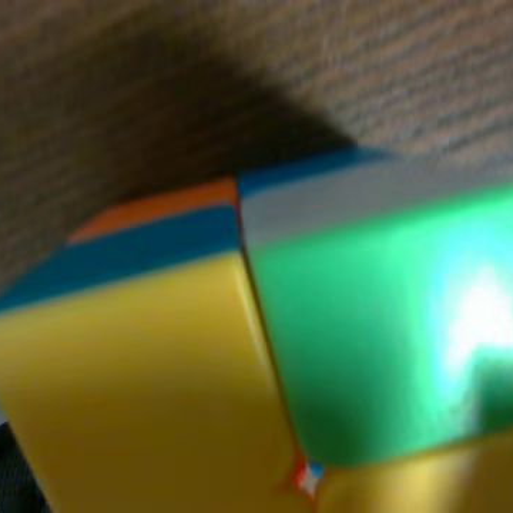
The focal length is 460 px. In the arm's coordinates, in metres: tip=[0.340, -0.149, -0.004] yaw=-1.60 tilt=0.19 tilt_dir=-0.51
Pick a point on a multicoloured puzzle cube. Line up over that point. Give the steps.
Multicoloured puzzle cube: at (261, 351)
Spot straight below the gripper: (259, 412)
Error right in the image ~ -0.003 m
Error up in the image ~ 0.039 m
Image right, in the arm's axes = (cos(yaw), sin(yaw)) = (cos(-1.60), sin(-1.60)) = (-0.029, -1.000)
Image up, in the arm's axes = (-sin(yaw), cos(yaw)) = (1.000, -0.029)
Move = error right * image right + error up * image up = -0.003 * (-0.029, -1.000) + 0.039 * (1.000, -0.029) = (0.039, 0.002) m
New position = tip + move = (0.340, -0.149) + (0.039, 0.002) = (0.379, -0.147) m
Distance to move = sqrt(0.039**2 + 0.002**2) = 0.039 m
Already lined up (within 0.02 m)? 0.039 >= 0.02, so no
